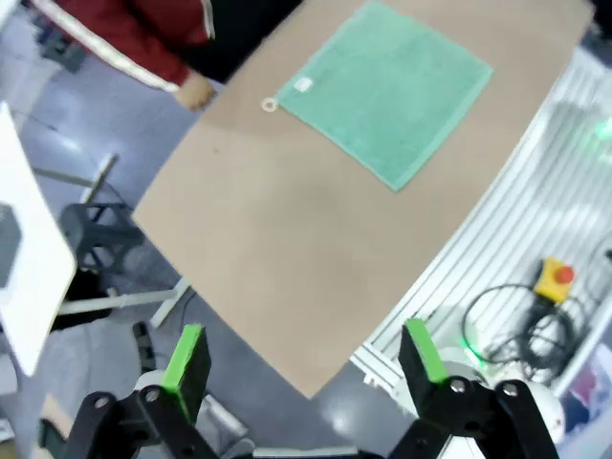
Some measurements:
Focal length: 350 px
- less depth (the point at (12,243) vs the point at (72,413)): point at (12,243)
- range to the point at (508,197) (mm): 690
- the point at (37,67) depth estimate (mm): 2173
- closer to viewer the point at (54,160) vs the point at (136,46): point at (136,46)
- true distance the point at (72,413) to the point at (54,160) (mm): 1962
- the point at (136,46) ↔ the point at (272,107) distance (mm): 325
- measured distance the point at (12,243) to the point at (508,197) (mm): 1525
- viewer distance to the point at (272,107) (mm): 712
